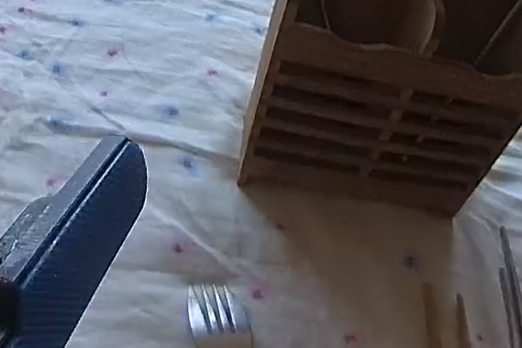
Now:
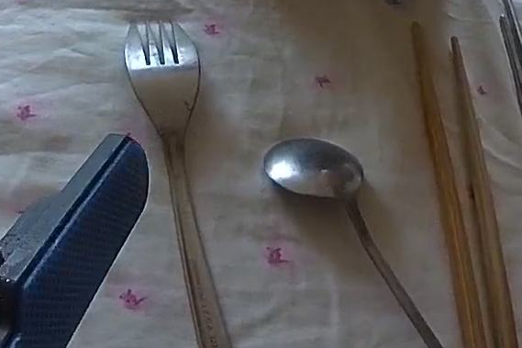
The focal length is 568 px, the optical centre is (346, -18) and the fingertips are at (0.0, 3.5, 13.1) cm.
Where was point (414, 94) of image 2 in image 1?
[423, 344]
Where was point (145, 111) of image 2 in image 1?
out of view
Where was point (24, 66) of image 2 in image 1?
[102, 322]
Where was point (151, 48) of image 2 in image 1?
[210, 315]
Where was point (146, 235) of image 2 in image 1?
out of view
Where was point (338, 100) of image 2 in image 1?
out of view
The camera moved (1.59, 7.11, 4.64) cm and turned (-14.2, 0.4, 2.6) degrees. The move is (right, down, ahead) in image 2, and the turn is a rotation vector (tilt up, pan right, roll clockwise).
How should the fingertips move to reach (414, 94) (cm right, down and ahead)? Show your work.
In image 1: (423, 344)
Lens distortion: too large to triangulate
Estimated depth ≈ 23.9 cm
Right of the camera = (x − centre x) × depth / focal length = (414 − 346) × 23.9 / 568 = 2.9 cm
Down from the camera = (y − centre y) × depth / focal length = (94 − (-18)) × 23.9 / 568 = 4.7 cm
Offset = (right, down, depth) − fingertips = (2.9, 4.7, 23.9) − (0.0, 3.5, 13.1) = (2.9, 1.2, 10.8) cm
Between the fingers? no
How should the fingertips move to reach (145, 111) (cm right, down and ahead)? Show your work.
In image 1: out of view, so can't triangulate
Estimated depth ≈ 18.8 cm
Right of the camera ≈ -7.1 cm
Down from the camera ≈ 4.5 cm
Offset = (right, down, depth) − fingertips = (-7.1, 4.5, 18.8) − (0.0, 3.5, 13.1) = (-7.1, 1.0, 5.7) cm
Between the fingers? no
